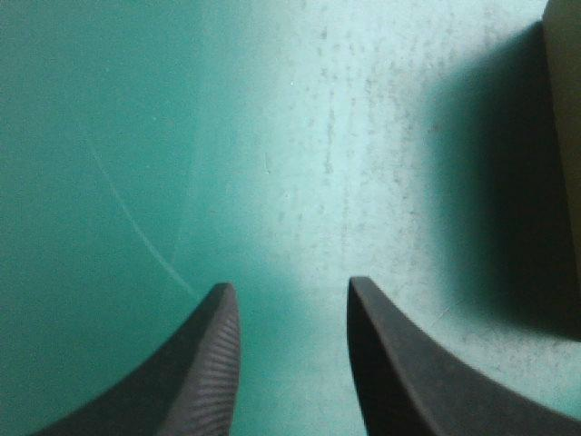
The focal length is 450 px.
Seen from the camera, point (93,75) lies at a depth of 22.9 cm.
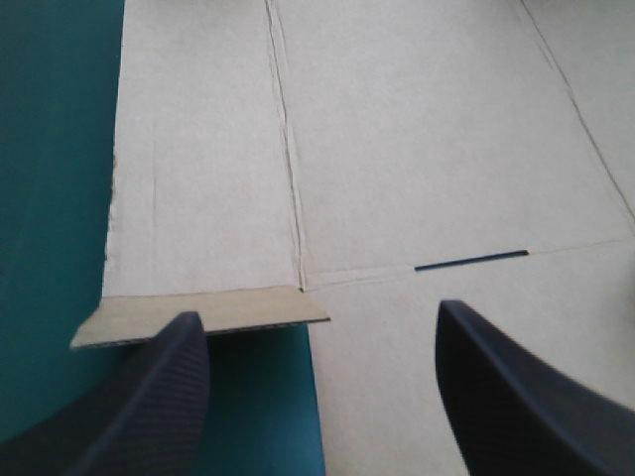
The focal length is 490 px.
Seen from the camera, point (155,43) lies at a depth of 36.0 cm.
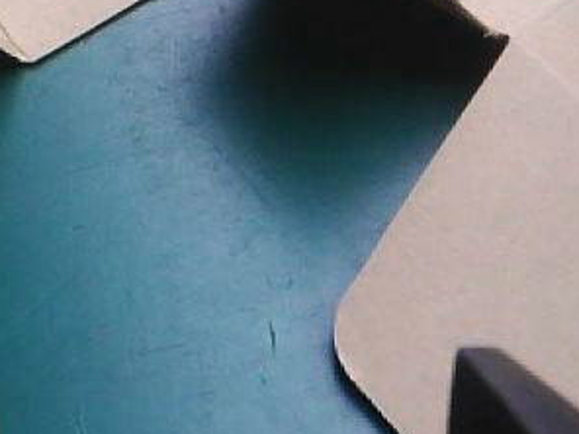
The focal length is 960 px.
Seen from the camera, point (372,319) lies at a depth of 25.2 cm.
